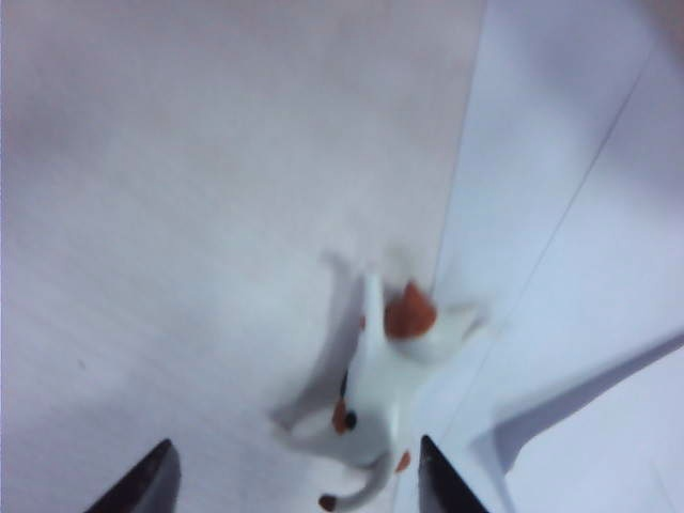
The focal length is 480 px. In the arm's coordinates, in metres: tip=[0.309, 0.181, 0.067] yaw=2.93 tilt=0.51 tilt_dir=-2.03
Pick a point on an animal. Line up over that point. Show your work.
Animal: at (381, 413)
Going straight down, the gripper lands at: (298, 388)
Gap right in the image ≈ 0.020 m
Gap up in the image ≈ -0.002 m
Image right, in the arm's axes = (cos(yaw), sin(yaw)) = (cos(2.93), sin(2.93)) = (-0.978, 0.210)
Image up, in the arm's axes = (-sin(yaw), cos(yaw)) = (-0.210, -0.978)
Move = gap right × image right + gap up × image up = 0.020 × (-0.978, 0.210) + (-0.002) × (-0.210, -0.978) = (-0.019, 0.006) m
New position = tip + move = (0.309, 0.181) + (-0.019, 0.006) = (0.290, 0.187) m
Distance to move = √((-0.019)² + 0.006²) = 0.01992 m
Lined up already (within 0.02 m)? 0.01992 < 0.02, so yes
